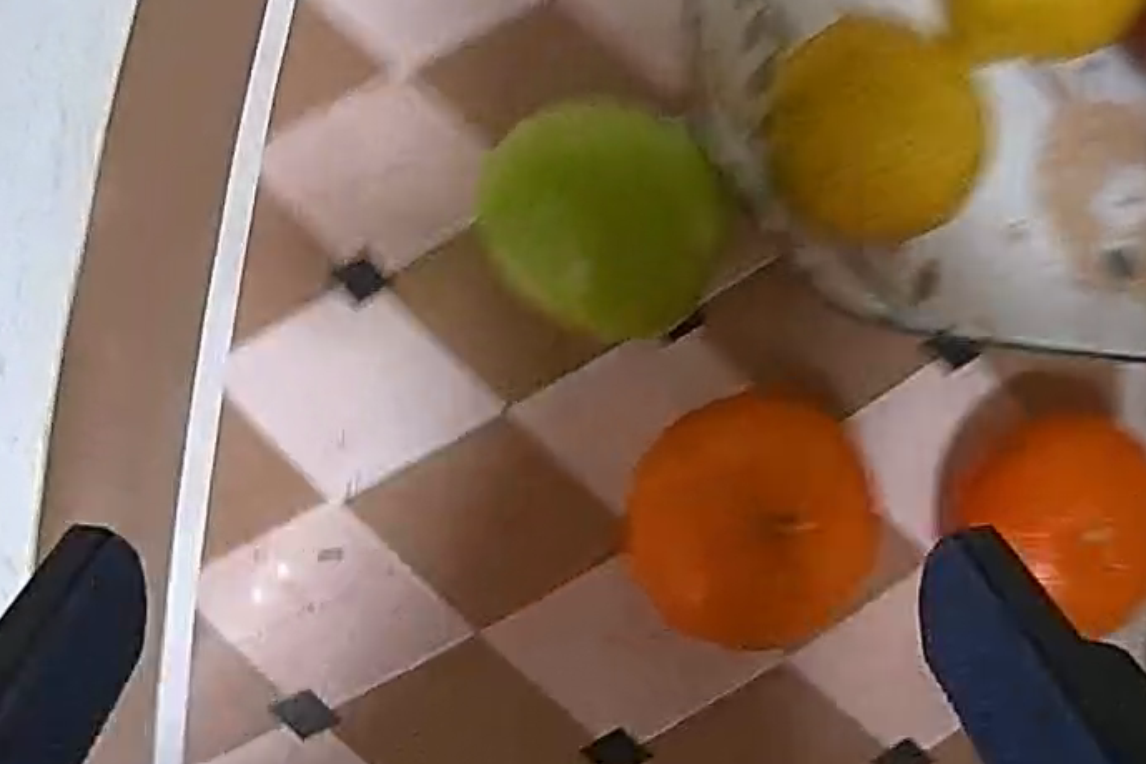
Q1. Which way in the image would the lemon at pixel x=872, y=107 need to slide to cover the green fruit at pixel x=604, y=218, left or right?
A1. Left

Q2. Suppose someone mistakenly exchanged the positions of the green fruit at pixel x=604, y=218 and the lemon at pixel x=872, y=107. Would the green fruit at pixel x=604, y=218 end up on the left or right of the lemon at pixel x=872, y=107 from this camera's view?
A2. Right

